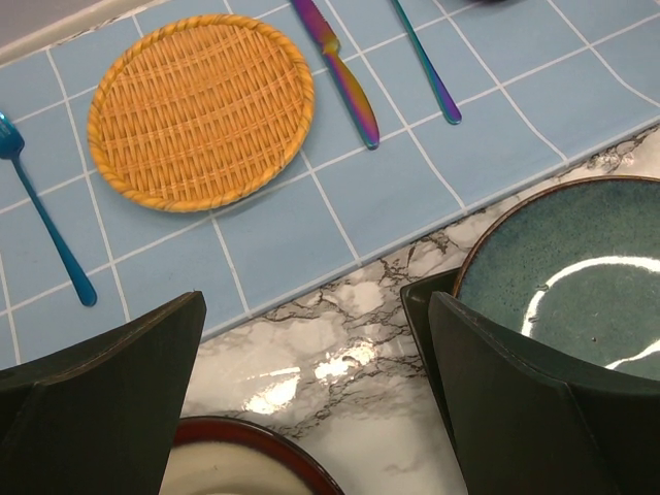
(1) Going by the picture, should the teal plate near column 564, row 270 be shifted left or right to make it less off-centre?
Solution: left
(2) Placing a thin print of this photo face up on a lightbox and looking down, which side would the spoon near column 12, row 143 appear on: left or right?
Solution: left
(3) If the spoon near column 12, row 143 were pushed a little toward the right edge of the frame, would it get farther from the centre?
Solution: no
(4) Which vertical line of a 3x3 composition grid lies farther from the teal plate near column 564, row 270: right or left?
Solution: left
